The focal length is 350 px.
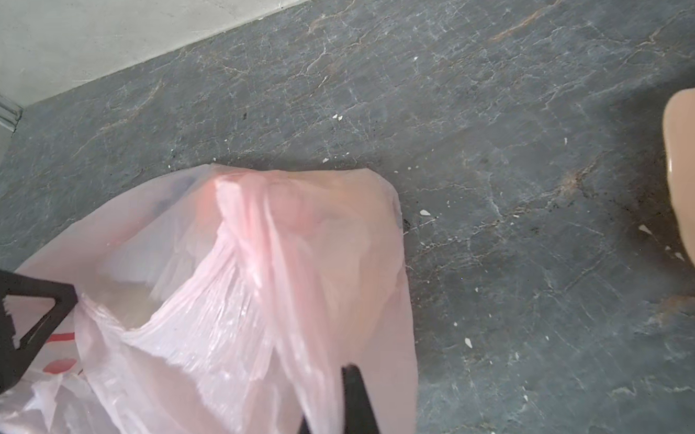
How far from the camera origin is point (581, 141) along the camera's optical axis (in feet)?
0.994

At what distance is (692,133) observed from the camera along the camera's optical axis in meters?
0.231

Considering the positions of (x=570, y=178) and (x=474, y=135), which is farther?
(x=474, y=135)

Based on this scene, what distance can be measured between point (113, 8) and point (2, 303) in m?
0.489

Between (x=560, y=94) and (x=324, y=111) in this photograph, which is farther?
(x=324, y=111)

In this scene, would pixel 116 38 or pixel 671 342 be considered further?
pixel 116 38

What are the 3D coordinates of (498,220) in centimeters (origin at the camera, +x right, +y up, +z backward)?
(12.8, -0.2, -30.4)

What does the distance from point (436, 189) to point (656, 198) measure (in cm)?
16.4

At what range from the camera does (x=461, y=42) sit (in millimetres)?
377

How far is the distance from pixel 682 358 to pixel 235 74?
0.523 metres

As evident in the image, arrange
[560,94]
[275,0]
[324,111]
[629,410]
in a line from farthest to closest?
[275,0] > [324,111] > [560,94] > [629,410]

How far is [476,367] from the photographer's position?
275 millimetres

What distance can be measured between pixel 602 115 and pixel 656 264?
0.401ft

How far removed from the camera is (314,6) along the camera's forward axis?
47.6 centimetres

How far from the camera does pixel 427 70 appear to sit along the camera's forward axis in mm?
379

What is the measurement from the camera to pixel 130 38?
1.826ft

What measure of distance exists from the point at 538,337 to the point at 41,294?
344 mm

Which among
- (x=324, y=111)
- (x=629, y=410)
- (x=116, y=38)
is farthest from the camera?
(x=116, y=38)

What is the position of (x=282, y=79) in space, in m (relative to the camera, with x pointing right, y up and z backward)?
(-0.087, 0.171, -0.446)

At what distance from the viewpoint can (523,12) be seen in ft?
1.196

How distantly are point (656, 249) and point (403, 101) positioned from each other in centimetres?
24.3

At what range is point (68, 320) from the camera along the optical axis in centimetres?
25.7

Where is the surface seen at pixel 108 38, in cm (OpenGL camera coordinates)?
(-40.0, 28.0, -55.4)
